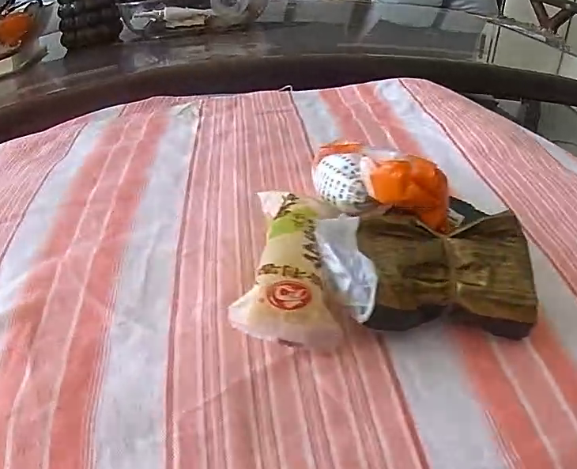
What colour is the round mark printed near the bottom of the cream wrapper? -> The round mark is red.
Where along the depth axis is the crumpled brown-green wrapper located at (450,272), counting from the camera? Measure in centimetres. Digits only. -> 17.9
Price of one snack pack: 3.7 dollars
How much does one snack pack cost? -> 3.7 dollars
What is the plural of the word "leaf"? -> Leaves
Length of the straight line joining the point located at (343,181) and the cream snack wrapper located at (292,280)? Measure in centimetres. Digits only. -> 6.9
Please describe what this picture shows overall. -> A few small items, including a wrapped snack and something bright orange, sit close together on a striped cloth. A dark, shiny surface with some other things on it can be seen behind the cloth.
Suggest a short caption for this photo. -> Small packaged items on striped cloth
